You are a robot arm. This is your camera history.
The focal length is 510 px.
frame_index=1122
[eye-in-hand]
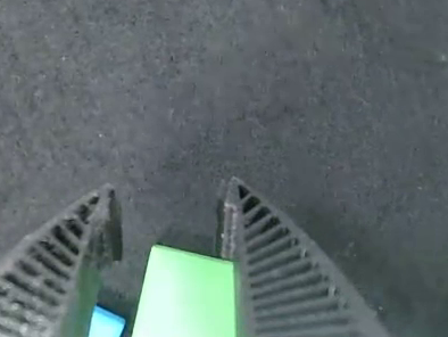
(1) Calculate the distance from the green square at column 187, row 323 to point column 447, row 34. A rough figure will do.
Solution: 115 millimetres
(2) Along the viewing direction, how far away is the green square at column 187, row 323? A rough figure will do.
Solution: 147 millimetres
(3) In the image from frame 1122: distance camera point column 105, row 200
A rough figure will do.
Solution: 120 millimetres
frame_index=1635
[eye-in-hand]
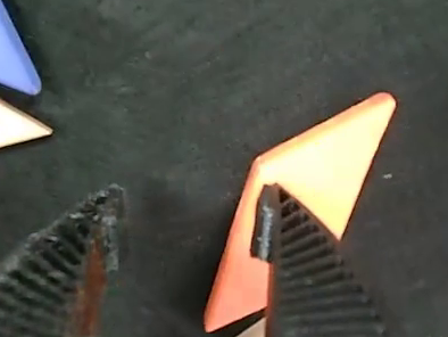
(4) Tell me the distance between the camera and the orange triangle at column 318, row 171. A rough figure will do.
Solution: 134 millimetres
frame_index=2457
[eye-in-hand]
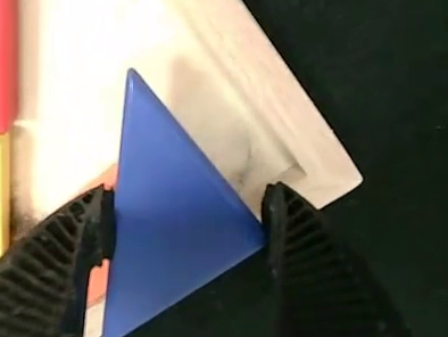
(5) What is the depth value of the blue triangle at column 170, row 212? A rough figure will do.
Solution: 127 millimetres
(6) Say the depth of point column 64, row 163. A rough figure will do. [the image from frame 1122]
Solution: 156 millimetres
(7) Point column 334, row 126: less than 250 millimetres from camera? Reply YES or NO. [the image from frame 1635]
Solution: YES
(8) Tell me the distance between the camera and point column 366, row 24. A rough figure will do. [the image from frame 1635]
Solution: 127 millimetres
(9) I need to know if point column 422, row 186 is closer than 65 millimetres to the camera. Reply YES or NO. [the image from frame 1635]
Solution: NO
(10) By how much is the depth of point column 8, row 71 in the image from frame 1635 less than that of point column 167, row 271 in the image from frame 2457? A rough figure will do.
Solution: 24 millimetres
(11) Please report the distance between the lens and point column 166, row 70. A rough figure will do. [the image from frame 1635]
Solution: 121 millimetres
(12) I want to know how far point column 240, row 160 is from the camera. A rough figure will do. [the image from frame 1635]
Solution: 134 millimetres
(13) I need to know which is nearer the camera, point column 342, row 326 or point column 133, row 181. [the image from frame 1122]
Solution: Point column 342, row 326
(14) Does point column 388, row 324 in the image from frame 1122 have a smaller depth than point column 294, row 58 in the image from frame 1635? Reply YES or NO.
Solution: NO
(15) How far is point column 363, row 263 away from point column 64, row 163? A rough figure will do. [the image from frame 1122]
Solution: 94 millimetres
